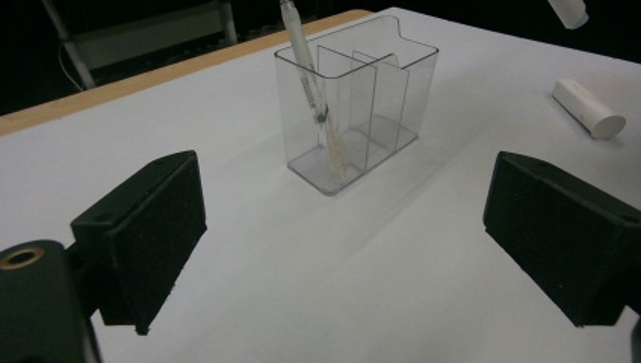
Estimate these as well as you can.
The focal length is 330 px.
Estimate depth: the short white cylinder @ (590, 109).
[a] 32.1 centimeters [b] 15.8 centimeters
a
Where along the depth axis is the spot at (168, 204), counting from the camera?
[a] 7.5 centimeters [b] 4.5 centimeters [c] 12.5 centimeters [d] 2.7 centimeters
a
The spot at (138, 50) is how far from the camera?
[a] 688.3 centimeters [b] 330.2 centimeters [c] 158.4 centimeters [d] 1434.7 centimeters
c
